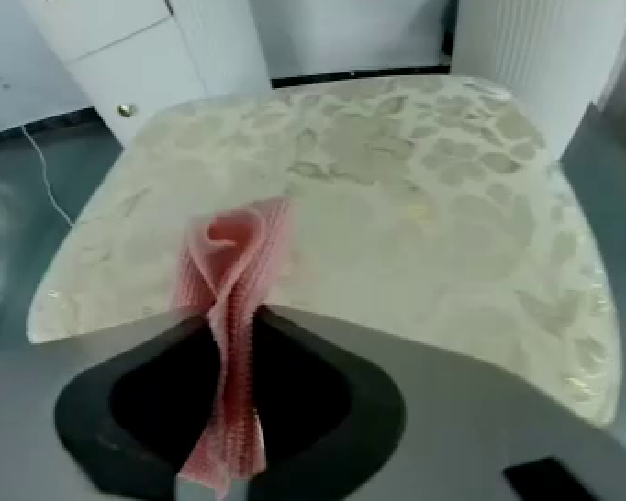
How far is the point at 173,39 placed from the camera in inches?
11.12

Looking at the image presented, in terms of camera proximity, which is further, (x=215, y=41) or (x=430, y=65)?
(x=430, y=65)

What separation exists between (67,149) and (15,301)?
74.9 cm

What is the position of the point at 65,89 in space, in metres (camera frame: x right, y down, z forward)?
(-1.119, -0.684, 0.772)

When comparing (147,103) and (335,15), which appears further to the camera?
(335,15)

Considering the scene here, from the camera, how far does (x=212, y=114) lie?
198 millimetres

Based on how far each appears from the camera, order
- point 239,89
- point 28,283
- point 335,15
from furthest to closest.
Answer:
point 28,283
point 335,15
point 239,89

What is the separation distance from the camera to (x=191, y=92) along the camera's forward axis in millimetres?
368

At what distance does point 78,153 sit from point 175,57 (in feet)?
3.397

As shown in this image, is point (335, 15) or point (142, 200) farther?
point (335, 15)

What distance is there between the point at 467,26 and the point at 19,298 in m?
1.486

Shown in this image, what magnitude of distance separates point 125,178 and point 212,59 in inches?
12.28

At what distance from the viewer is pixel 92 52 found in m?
0.242

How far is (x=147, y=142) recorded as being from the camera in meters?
0.192

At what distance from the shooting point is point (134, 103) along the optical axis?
341mm

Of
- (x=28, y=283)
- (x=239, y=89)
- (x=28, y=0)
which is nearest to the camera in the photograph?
(x=28, y=0)

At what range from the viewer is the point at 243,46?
398mm

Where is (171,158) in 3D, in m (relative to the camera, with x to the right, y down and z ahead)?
(-0.106, -0.066, 0.181)

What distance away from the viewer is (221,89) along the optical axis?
40.2 centimetres

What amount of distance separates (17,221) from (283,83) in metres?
1.308

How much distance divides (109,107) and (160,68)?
0.132 m

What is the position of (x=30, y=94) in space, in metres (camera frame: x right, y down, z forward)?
(-1.435, -0.717, 0.773)

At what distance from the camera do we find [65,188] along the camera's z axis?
2.707 feet
